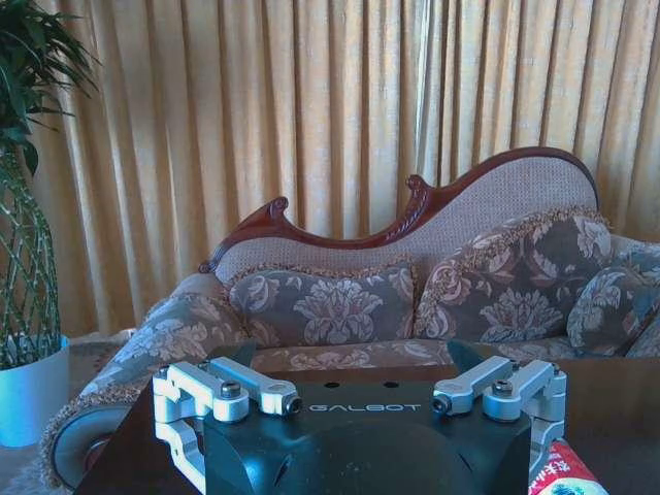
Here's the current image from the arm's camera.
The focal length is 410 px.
how far is the spot at x=142, y=129 from the spot at x=635, y=162 in real life
Answer:
Best guess: 8.8 feet.
Less than 2.8 feet between the lens and the spot at x=142, y=129? Reply YES or NO.
Answer:
NO.
i need the depth for the spot at x=635, y=162
Answer:
It's 7.5 feet away.
For this image, is the camera closer to the spot at x=532, y=257 or not, when compared with the spot at x=64, y=417? Reply YES or NO.
Answer:
NO.
From the camera, how far is the spot at x=306, y=107?
Answer:
Around 6.8 feet.
So how far is the spot at x=532, y=257 from the spot at x=183, y=152?
Answer:
5.6 feet
What's the z-distance of the spot at x=287, y=154 from the camera?
Answer:
Depth: 7.0 feet.
Not the pixel distance, the real one: how far is the spot at x=306, y=107 from the spot at x=64, y=417?
Answer:
It's about 5.6 feet.
